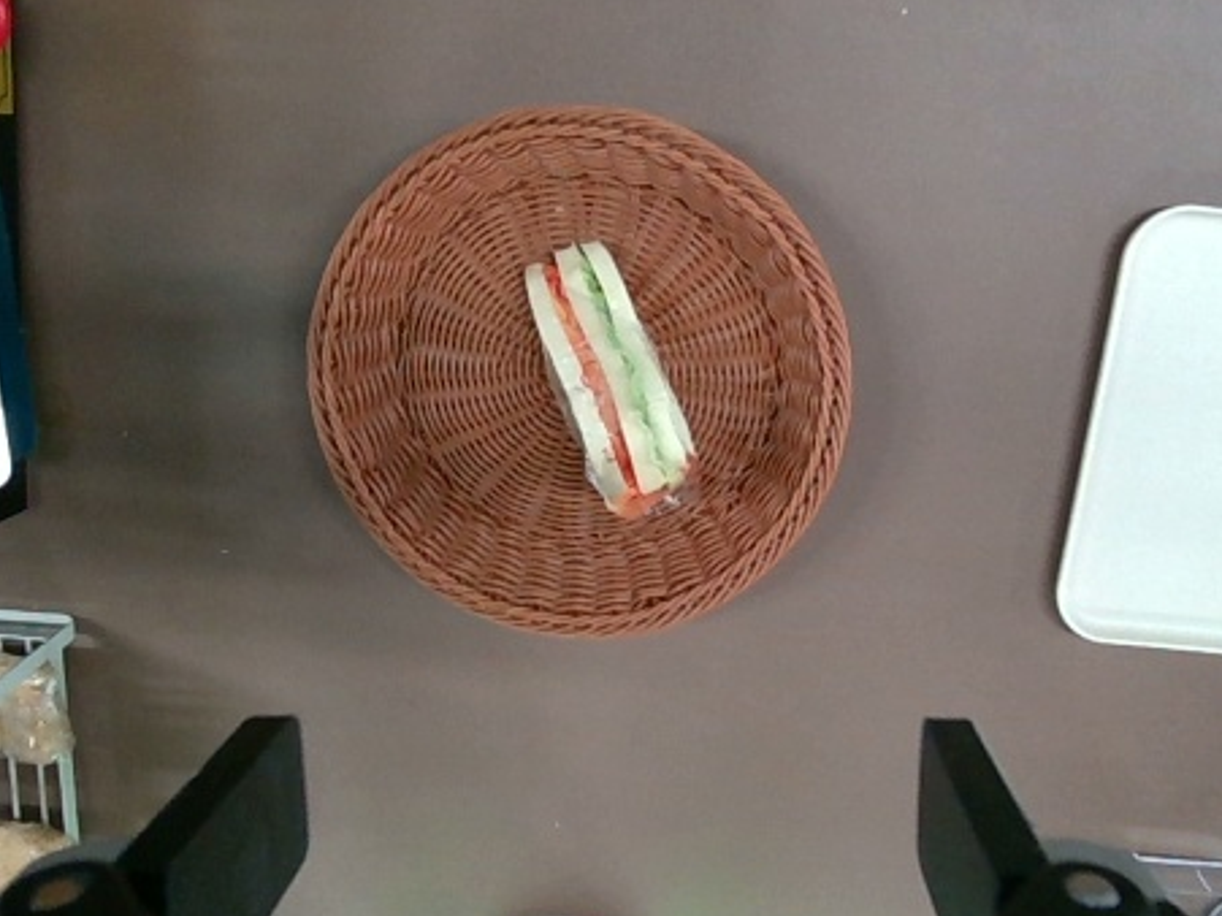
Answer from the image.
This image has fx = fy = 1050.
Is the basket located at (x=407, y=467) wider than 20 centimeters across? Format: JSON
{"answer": true}

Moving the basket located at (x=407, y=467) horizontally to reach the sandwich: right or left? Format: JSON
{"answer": "right"}

